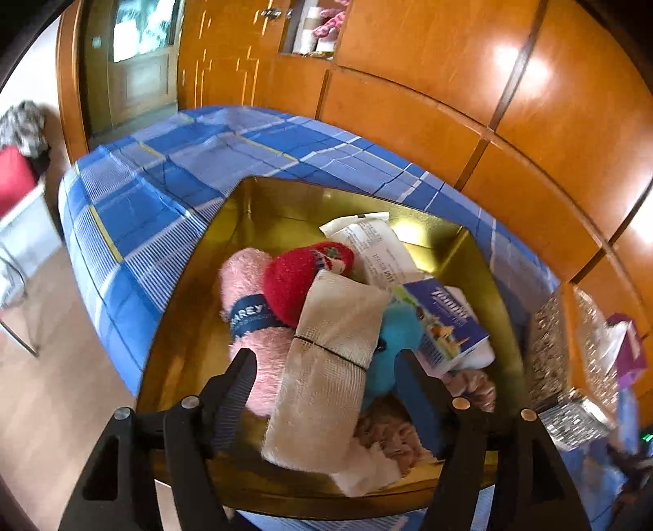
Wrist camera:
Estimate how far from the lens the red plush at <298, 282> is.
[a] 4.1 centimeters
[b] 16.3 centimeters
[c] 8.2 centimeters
b
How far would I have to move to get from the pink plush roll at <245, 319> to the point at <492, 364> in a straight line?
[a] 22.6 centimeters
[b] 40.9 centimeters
a
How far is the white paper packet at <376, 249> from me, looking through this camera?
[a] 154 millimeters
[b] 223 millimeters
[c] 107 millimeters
b
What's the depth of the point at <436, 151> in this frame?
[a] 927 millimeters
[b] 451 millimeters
b
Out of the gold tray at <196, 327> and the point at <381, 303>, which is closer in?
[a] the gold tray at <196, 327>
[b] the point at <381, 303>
b
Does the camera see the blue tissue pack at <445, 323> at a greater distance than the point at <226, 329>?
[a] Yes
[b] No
b
